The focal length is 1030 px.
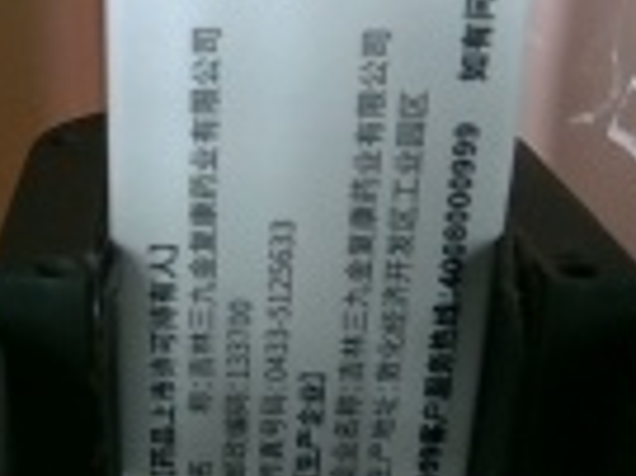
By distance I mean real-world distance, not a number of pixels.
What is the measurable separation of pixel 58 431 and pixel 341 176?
0.028 meters

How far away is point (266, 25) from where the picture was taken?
7.1 cm

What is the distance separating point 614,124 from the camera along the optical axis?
214 mm

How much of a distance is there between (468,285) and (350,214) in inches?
0.44

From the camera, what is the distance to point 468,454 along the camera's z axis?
90mm

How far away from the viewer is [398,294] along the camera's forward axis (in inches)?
3.22

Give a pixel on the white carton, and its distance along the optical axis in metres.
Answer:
(318, 16), 0.071 metres

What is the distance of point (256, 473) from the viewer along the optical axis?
0.291ft

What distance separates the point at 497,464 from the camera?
85 mm

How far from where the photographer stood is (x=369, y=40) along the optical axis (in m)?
0.072

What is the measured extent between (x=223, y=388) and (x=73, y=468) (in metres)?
0.014

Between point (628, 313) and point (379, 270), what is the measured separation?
0.018 meters

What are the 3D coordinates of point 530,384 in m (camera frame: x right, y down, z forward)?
(0.015, 0.010, 0.079)

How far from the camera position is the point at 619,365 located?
79mm

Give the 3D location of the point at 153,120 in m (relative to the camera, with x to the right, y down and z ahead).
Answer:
(-0.012, -0.009, 0.073)
